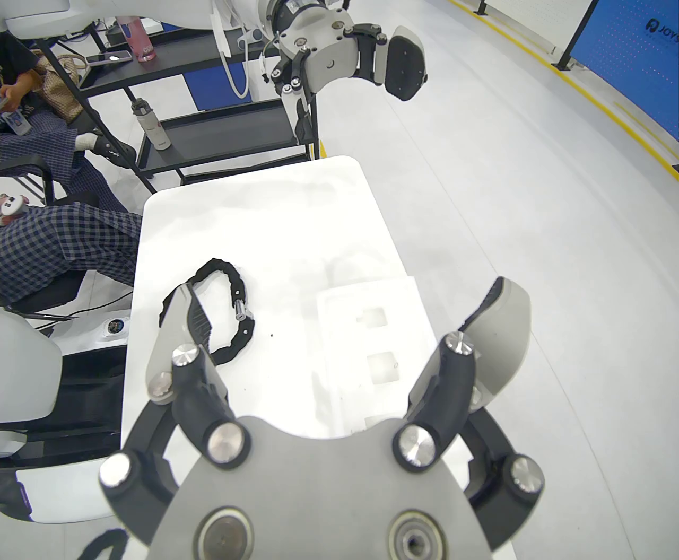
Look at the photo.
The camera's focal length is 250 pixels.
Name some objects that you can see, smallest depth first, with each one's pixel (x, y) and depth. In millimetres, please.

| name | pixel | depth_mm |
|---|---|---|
| pink water bottle | [135, 34] | 781 |
| smartphone | [113, 57] | 844 |
| white water bottle | [146, 117] | 974 |
| black shoe | [103, 147] | 994 |

